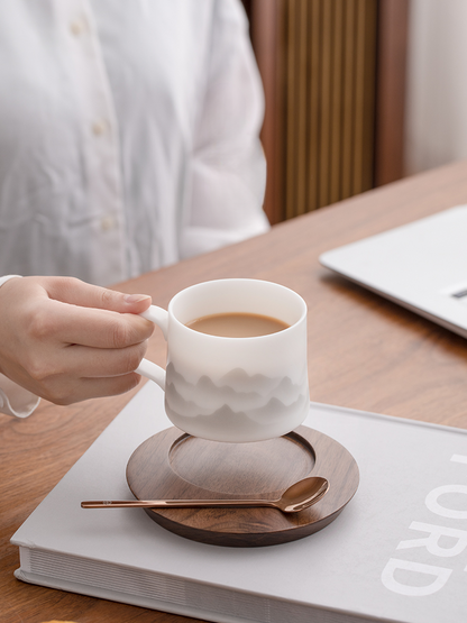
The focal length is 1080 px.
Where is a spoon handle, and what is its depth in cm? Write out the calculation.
Pixel: (175, 502)
Opposite edges: (81, 504), (274, 502)
Span in pixels = √((274 - 81)² + (504 - 502)²) = 193 px
Real span ≈ 11.0 cm
Depth = focal length × real span / span in pixels = 1080 × 11.0 / 193 = 61.6 cm
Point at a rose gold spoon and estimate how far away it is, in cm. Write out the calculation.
Pixel: (283, 503)
Opposite edges: (83, 507), (326, 492)
Span in pixels = √((326 - 83)² + (507 - 492)²) = 243 px
Real span ≈ 14.0 cm
Depth = focal length × real span / span in pixels = 1080 × 14.0 / 243 = 62.2 cm
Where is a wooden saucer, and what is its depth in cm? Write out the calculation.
Pixel: (241, 481)
Opposite edges: (129, 483), (356, 485)
Span in pixels = √((356 - 129)² + (485 - 483)²) = 227 px
Real span ≈ 13.6 cm
Depth = focal length × real span / span in pixels = 1080 × 13.6 / 227 = 64.7 cm
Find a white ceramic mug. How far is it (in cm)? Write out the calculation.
Pixel: (232, 365)
Opposite edges: (203, 284), (262, 439)
Span in pixels = √((262 - 203)² + (439 - 284)²) = 166 px
Real span ≈ 9.4 cm
Depth = focal length × real span / span in pixels = 1080 × 9.4 / 166 = 61.2 cm
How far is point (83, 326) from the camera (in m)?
0.622
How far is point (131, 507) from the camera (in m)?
0.631
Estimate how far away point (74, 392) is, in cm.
65.0
